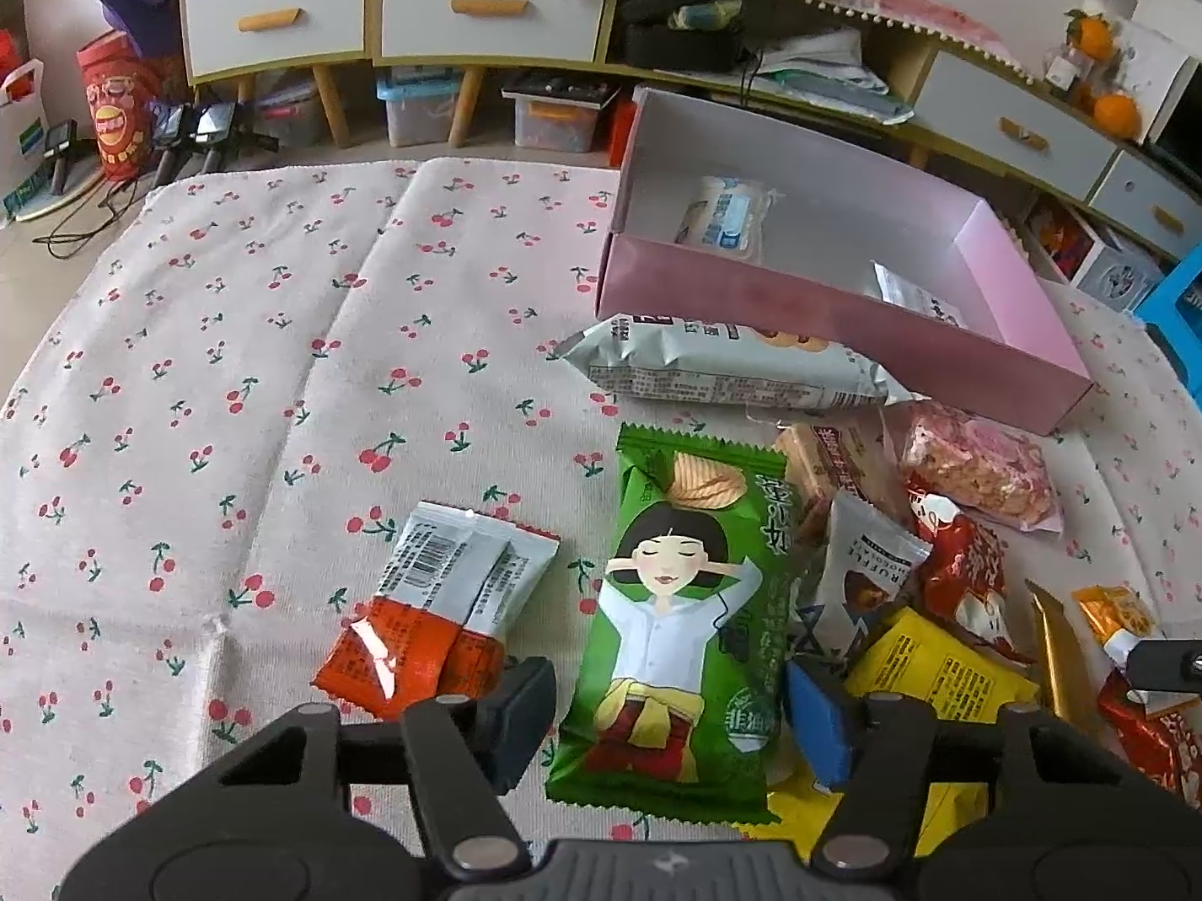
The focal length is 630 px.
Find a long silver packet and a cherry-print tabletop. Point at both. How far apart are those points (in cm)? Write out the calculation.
Long silver packet: at (726, 368), depth ≈ 21.9 cm
Cherry-print tabletop: at (254, 356), depth ≈ 21.3 cm
Difference in the image plane ≈ 19.4 cm
Depth difference = 21.9 − 21.3 = 0.6 cm
Distance = √(difference in the image plane² + depth difference²) = √(19.4² + 0.6²) = 19.4 cm
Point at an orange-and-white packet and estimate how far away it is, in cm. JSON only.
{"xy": [443, 608], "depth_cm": 16.4}
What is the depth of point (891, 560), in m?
0.20
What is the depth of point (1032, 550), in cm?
24.6
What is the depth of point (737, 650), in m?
0.14
